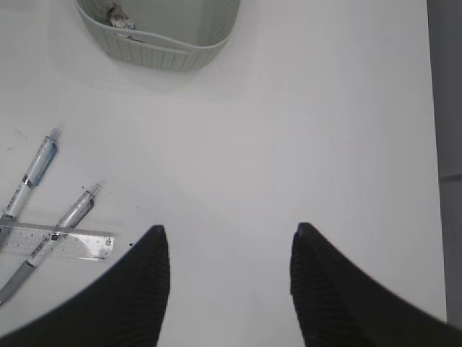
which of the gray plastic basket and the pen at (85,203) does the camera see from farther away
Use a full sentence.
In terms of distance to the camera, between the gray plastic basket and the pen at (85,203) the larger belongs to the gray plastic basket.

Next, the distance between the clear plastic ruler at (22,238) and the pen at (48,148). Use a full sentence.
The vector from the clear plastic ruler at (22,238) to the pen at (48,148) has a length of 90 mm.

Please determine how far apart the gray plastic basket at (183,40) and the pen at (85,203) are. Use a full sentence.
The pen at (85,203) lies at a distance from the gray plastic basket at (183,40) of about 216 mm.

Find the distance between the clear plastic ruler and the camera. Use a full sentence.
The clear plastic ruler has a depth from the camera of 343 mm.

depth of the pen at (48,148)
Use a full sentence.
The range from the camera to the pen at (48,148) is 361 mm.

